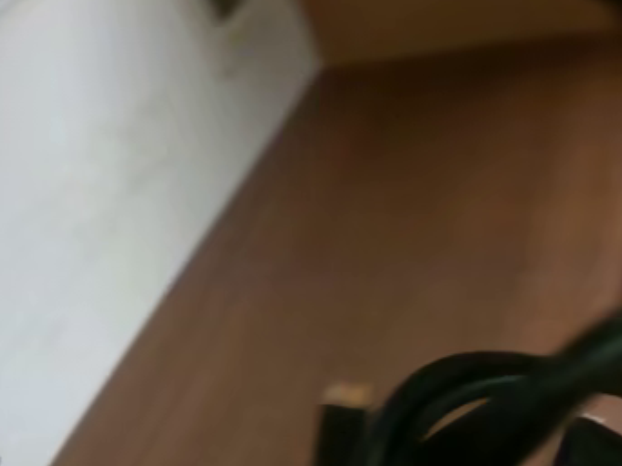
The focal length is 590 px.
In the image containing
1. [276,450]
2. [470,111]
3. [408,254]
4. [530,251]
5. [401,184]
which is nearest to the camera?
[276,450]

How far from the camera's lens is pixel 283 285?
68.2cm

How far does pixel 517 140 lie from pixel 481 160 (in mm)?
49

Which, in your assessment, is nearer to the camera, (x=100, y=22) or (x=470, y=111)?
(x=100, y=22)

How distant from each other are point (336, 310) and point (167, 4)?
0.439m

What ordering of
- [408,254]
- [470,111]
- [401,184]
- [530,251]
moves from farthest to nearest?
[470,111] > [401,184] > [408,254] > [530,251]

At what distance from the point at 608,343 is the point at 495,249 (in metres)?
0.494

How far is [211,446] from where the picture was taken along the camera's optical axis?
21.94 inches

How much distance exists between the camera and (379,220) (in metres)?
0.703

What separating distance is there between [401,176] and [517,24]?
322mm

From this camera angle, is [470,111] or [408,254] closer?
[408,254]

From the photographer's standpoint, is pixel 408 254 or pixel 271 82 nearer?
pixel 408 254

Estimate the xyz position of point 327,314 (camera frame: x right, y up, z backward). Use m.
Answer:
(0.017, -0.087, -0.627)

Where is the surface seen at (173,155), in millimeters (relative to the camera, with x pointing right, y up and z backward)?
(-178, 100, -754)

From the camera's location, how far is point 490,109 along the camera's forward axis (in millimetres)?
780

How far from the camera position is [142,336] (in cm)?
70.7

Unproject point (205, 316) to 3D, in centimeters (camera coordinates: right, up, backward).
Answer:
(-12.5, -9.9, -69.4)

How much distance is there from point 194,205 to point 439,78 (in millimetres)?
406

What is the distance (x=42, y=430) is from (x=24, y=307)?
13.5 cm

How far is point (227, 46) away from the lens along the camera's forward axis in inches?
32.87

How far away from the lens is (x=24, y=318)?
58.4cm

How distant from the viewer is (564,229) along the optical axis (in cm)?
59.3

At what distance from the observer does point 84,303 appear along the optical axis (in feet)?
2.113
